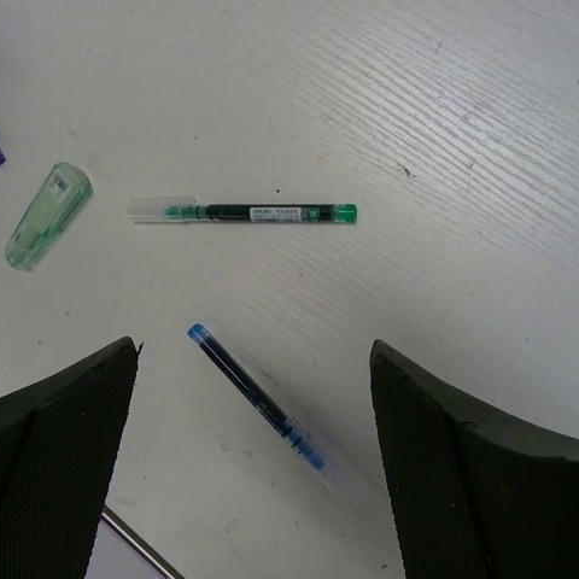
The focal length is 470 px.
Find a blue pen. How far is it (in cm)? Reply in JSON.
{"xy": [288, 428], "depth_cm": 27.6}
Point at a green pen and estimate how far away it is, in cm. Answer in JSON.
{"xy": [165, 210], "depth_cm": 28.9}
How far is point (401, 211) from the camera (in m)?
0.25
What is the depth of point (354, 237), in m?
0.26
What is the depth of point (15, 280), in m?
0.34
